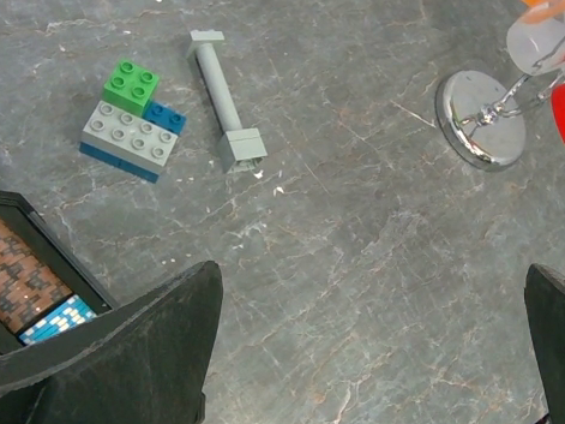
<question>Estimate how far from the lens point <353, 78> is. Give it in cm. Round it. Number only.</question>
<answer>61</answer>
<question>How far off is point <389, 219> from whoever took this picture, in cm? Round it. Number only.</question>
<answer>56</answer>
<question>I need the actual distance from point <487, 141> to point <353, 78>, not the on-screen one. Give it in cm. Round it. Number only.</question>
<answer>20</answer>
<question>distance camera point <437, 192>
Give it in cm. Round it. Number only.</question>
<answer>60</answer>
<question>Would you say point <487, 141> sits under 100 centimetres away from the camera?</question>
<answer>yep</answer>
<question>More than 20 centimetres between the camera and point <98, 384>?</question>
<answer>nope</answer>
